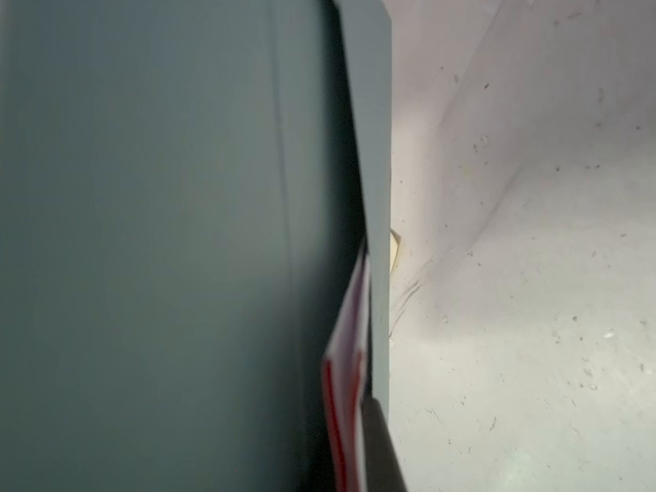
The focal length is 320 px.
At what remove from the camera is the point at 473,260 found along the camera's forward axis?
174mm

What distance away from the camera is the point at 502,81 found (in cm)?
13.4

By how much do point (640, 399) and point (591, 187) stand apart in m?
0.09

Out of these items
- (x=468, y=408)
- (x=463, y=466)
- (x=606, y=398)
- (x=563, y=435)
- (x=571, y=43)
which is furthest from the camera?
(x=463, y=466)

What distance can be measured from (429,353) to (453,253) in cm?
8.5

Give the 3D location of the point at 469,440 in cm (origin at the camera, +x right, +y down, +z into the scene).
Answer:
(10.2, 13.0, 22.1)

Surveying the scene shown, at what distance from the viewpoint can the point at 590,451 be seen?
0.15 metres

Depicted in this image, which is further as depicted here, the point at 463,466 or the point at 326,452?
the point at 463,466

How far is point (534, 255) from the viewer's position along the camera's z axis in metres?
0.14

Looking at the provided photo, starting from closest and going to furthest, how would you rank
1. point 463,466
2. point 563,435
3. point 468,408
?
point 563,435
point 468,408
point 463,466

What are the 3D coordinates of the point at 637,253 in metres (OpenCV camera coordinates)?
(0.118, 0.003, 0.110)

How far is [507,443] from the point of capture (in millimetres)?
191

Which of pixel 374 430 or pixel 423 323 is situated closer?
pixel 374 430

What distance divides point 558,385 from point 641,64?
0.445 feet

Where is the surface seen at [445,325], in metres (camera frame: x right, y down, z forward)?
(0.080, 0.050, 0.209)

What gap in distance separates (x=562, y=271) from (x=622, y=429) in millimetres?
72

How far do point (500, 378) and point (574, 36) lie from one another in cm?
16.4

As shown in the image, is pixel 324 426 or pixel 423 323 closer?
pixel 324 426

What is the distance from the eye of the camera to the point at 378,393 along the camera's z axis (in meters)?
0.12

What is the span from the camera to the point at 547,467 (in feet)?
0.56

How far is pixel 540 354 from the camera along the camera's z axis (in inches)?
6.12

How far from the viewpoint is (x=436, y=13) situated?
152 mm

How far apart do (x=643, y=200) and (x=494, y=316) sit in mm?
89
